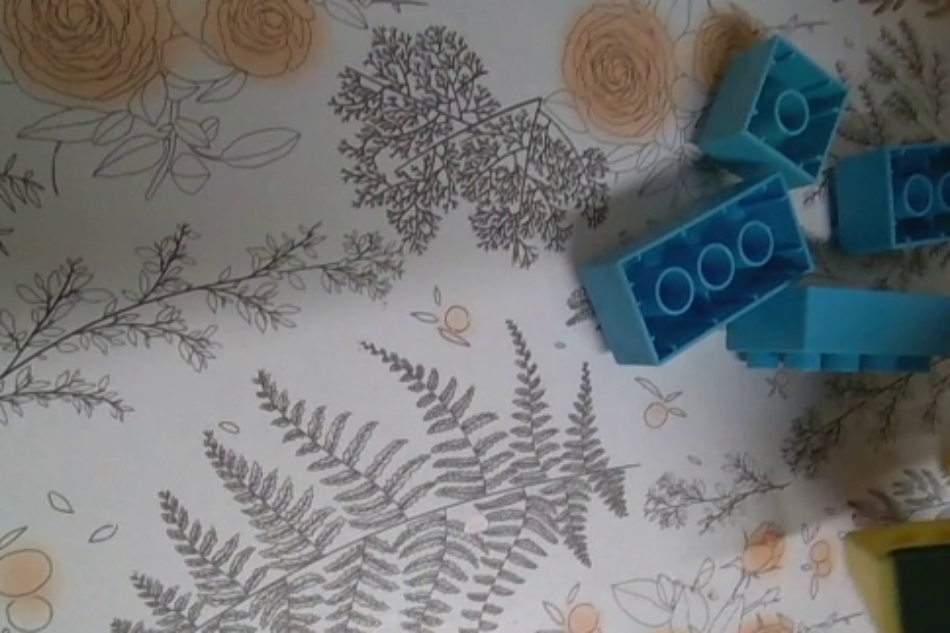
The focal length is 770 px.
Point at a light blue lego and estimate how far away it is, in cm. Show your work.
Pixel: (774, 112)
Endpoints: (719, 88), (834, 138)
Size in pixels = √((834 - 719)² + (138 - 88)²) = 125 px
Actual size ≈ 3.7 cm
Distance = focal length × actual size / size in pixels = 770 × 3.7 / 125 = 22.8 cm
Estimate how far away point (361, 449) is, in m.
0.20
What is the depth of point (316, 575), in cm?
20.2
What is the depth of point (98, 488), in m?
0.18
